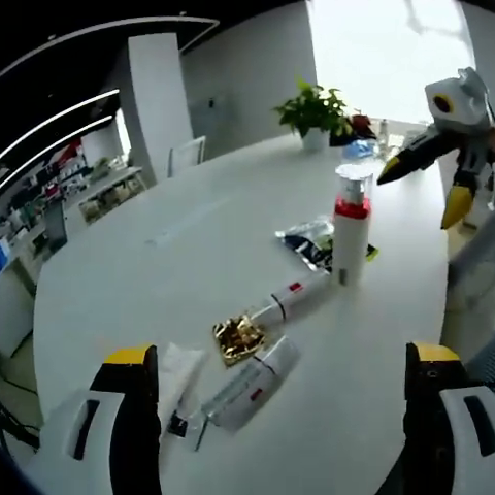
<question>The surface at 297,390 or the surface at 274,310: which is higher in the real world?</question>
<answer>The surface at 274,310.</answer>
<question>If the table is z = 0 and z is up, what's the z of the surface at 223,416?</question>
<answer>Around 1.1 inches.</answer>
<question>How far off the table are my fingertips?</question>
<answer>Around 4.6 inches.</answer>
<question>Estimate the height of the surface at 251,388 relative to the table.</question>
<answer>Around 1.0 inches.</answer>
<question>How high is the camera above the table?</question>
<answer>Around 9.1 inches.</answer>
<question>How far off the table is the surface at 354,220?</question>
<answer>Around 4.5 inches.</answer>
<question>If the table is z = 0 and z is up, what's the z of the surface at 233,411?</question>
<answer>Around 1.0 inches.</answer>
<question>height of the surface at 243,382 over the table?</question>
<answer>Around 1.1 inches.</answer>
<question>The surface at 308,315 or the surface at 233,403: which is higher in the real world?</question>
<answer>The surface at 233,403.</answer>
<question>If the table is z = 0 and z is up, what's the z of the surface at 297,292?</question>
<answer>Around 1.1 inches.</answer>
